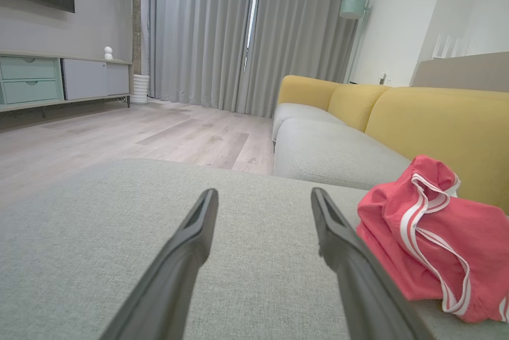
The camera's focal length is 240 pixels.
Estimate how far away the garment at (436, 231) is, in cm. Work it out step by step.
Physical span ≈ 18.3 cm
Edges: (397, 180), (505, 322)
Apparent span = √((505 − 397)² + (322 − 180)²) = 178 px
Distance from the camera = focal length × physical span ÷ apparent span = 240 × 18.3 ÷ 178 = 24.7 cm
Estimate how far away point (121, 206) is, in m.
0.323
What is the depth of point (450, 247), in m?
0.242
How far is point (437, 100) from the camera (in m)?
1.019
